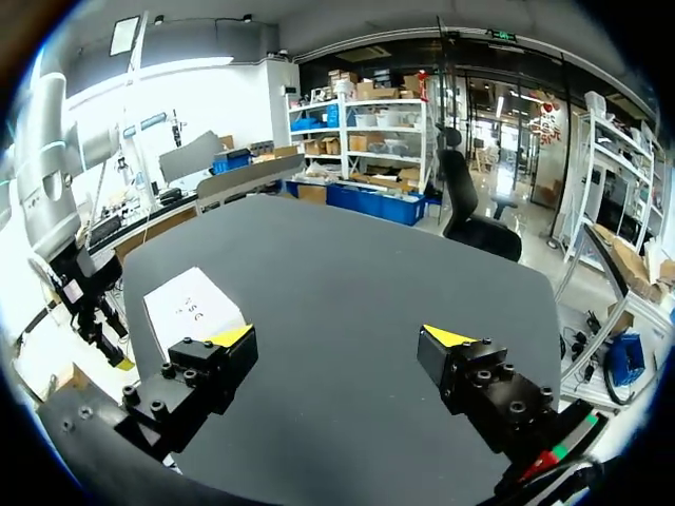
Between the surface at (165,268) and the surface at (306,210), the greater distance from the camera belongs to the surface at (306,210).
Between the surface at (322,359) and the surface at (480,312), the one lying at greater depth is the surface at (480,312).
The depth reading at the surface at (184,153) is 2262 mm.
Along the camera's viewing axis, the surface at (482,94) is 3066 mm out.
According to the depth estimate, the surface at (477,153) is 3796 mm from the camera.
